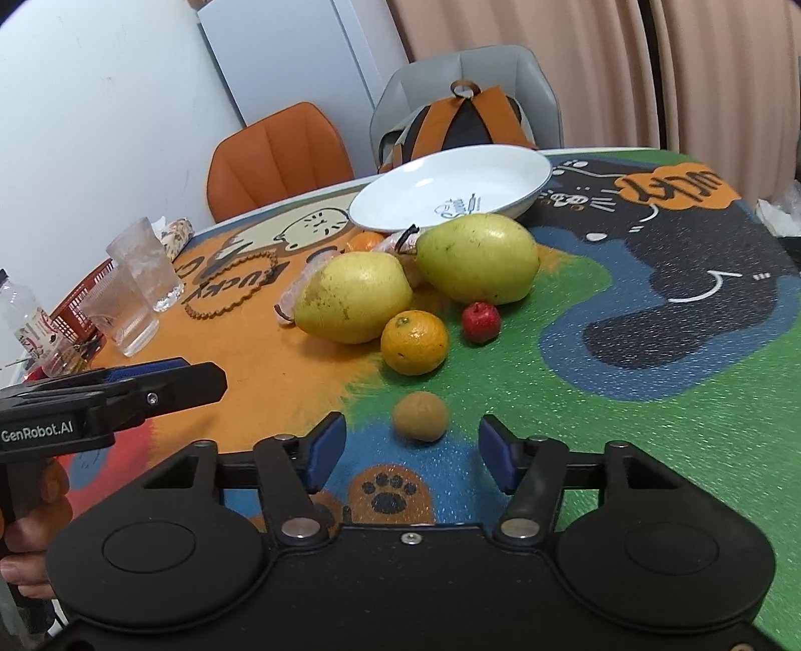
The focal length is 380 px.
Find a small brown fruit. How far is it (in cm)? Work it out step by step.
Location: (421, 416)
Edge pixels: (393, 410), (448, 421)
Apparent size = √((448 − 393)² + (421 − 410)²) = 56 px
Physical size ≈ 2.8 cm
Distance from the camera = focal length × physical size ÷ apparent size = 380 × 2.8 ÷ 56 = 19.0 cm
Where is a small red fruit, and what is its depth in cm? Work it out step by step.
Location: (479, 317)
Edge pixels: (478, 302), (484, 343)
Apparent size = √((484 − 478)² + (343 − 302)²) = 41 px
Physical size ≈ 2.5 cm
Distance from the camera = focal length × physical size ÷ apparent size = 380 × 2.5 ÷ 41 = 23.2 cm
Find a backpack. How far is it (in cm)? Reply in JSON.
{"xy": [488, 116], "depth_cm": 66.2}
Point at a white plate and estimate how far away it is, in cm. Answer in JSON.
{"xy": [435, 188], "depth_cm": 40.6}
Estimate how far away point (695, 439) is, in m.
0.137
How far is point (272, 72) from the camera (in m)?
0.947
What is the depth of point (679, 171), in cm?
32.4
